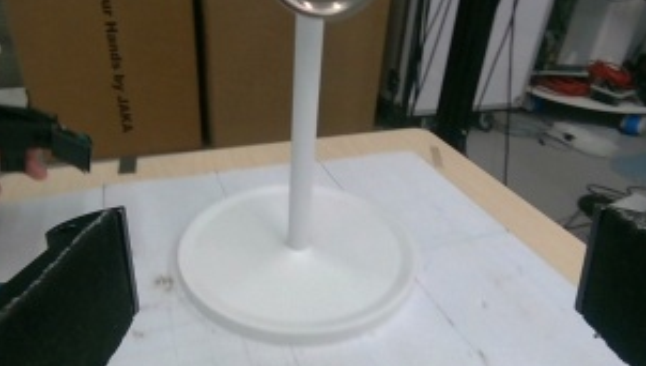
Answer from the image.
How far does point 116,317 lie from the point of view of this shot? Measure in mm. Answer: 81
Depth of point 319,50 from the viewer? Measure in mm. Answer: 321
Between point 619,80 and point 319,356, what's the distance? Measure in mm. Answer: 2750
Let me know how far beyond point 319,356 point 602,127 sits along the viewing direction. Measure in mm. Answer: 2232
Pick the nearer of point 589,300 and point 157,364. Answer: point 589,300
Please tell me the depth of point 619,80 as seen from the camera. Measure in mm. Answer: 2498
